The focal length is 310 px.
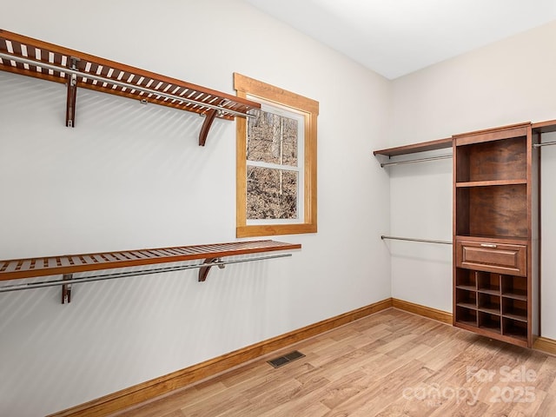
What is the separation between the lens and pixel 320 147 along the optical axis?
2812 mm

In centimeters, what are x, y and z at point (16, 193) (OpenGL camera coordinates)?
(-123, 7, -144)

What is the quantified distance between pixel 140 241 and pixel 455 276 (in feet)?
8.33

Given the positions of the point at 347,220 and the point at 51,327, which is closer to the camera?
the point at 51,327

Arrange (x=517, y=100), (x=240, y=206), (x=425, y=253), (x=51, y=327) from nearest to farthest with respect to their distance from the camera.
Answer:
1. (x=51, y=327)
2. (x=240, y=206)
3. (x=517, y=100)
4. (x=425, y=253)

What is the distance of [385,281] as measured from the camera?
11.5 feet

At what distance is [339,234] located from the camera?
9.75 feet

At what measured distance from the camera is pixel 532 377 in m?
2.06

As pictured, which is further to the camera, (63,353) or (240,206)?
(240,206)

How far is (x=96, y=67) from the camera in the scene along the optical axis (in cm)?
144

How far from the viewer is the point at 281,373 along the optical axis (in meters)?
2.11

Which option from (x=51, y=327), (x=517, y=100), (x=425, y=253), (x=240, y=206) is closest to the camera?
(x=51, y=327)

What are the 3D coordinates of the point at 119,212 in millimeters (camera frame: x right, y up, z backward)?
(-894, -22, -1723)

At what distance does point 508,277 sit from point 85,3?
11.6ft

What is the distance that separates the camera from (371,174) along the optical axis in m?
3.33

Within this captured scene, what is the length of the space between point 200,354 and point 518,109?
323 cm

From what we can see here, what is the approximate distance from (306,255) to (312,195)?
54 centimetres

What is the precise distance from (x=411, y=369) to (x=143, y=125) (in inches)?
95.1

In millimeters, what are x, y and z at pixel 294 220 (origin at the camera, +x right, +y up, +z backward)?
(142, -104, -2701)

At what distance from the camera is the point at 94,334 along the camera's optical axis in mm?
1641

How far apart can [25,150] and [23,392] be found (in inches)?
45.2

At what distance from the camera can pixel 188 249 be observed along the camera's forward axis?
1.82 metres
